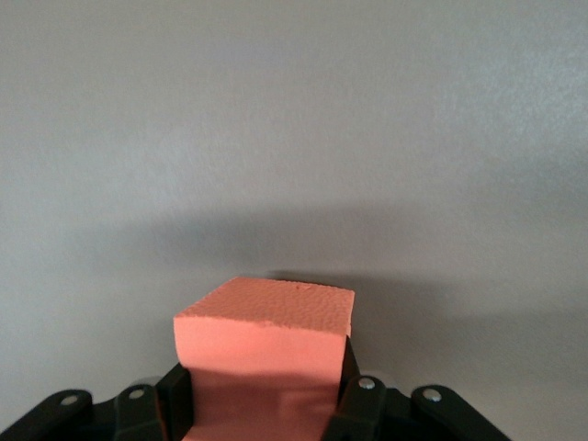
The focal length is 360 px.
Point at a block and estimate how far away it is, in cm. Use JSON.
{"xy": [260, 344], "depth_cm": 11.1}
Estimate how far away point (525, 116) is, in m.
0.153
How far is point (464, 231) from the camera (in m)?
0.165
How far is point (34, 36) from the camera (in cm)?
21.3
